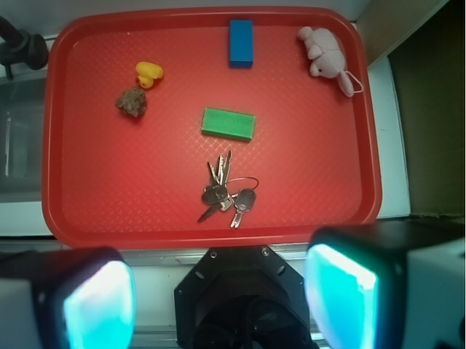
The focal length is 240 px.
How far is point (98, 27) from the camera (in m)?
0.303
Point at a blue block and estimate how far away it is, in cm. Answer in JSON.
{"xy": [240, 43], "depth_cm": 29.8}
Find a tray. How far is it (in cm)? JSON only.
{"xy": [73, 219], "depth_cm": 28.3}
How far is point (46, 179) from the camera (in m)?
0.275
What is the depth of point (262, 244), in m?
0.275
